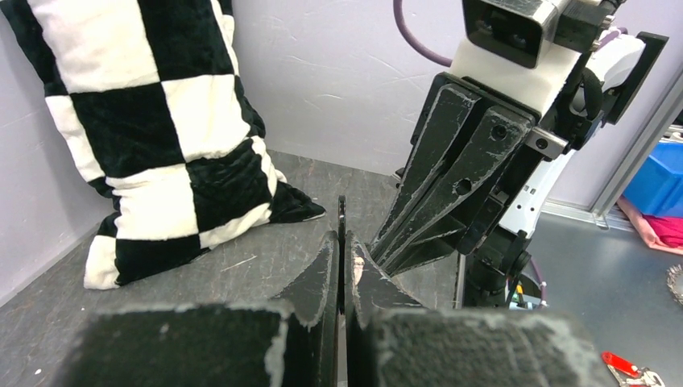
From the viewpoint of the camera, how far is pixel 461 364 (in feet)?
0.10

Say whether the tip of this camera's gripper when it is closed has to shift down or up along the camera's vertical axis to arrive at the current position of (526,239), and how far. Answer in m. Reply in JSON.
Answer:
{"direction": "down", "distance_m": 0.048}

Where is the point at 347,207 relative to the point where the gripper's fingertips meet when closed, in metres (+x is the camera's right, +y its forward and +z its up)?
(0.003, 0.632, -0.010)

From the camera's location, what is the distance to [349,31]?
0.75 meters

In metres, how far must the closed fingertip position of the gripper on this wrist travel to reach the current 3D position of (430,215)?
0.06

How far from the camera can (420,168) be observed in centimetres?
19.3

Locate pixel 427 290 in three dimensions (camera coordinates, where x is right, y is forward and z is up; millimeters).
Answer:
(143, 621, -171)

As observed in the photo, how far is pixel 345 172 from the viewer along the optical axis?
2.922 ft

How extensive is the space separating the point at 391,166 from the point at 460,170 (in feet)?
2.40

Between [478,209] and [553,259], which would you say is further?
[553,259]

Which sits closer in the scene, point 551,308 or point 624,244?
point 551,308

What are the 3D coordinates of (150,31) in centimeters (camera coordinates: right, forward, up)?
(-30.5, 53.4, 25.3)

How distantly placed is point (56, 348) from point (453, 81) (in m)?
0.65

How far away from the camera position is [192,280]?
0.61 metres

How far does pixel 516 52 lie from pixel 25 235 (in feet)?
2.59

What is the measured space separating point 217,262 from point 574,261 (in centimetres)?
69.4

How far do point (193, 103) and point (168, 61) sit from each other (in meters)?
0.07

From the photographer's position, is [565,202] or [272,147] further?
[272,147]

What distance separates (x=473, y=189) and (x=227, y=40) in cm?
64.8

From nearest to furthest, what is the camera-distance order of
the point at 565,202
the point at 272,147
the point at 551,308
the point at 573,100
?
the point at 573,100 < the point at 551,308 < the point at 565,202 < the point at 272,147

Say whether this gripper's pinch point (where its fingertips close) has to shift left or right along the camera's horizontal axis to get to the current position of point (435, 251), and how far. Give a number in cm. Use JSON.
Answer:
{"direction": "right", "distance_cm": 5.8}

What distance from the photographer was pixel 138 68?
53.6cm

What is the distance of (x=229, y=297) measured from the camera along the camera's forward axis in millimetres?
590

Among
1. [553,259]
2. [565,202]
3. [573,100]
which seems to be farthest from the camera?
[565,202]

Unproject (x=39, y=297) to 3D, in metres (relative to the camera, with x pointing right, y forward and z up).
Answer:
(-0.512, 0.575, -0.170)

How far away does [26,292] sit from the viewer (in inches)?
22.86

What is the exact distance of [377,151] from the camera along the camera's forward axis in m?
0.90
